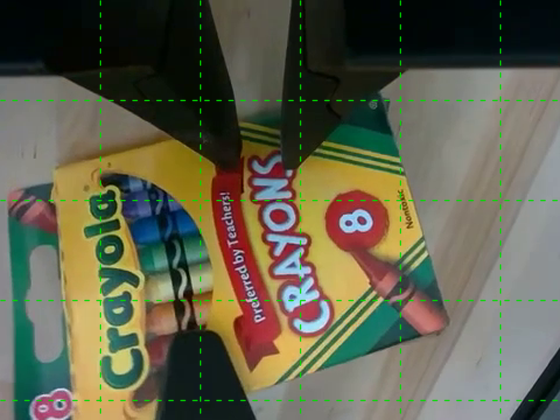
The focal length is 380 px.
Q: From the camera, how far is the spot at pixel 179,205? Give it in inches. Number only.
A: 3.9
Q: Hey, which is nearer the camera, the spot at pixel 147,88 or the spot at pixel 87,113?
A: spot at pixel 147,88
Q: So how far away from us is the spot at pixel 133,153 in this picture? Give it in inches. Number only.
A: 3.8
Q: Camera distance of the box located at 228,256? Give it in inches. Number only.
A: 3.9
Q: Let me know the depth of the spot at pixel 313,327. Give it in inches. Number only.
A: 3.9
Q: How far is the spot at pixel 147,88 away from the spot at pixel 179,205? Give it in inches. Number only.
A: 1.5
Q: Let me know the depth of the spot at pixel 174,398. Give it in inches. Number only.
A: 3.5
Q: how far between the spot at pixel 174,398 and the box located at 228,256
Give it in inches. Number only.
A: 1.4
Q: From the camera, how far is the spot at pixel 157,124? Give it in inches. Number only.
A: 3.1
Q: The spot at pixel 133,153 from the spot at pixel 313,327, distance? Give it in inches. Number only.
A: 2.5
